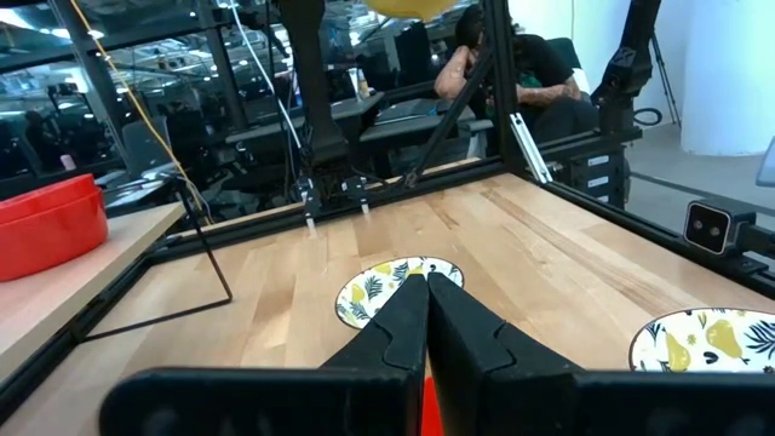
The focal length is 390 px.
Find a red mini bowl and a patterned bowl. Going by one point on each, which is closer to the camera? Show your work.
Red mini bowl: at (50, 236), depth ≈ 32.1 cm
Patterned bowl: at (367, 291), depth ≈ 40.0 cm
Compare the depths: 32.1 < 40.0
Answer: red mini bowl
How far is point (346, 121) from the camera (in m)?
1.22
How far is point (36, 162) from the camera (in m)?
3.13
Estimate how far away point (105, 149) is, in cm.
324.7
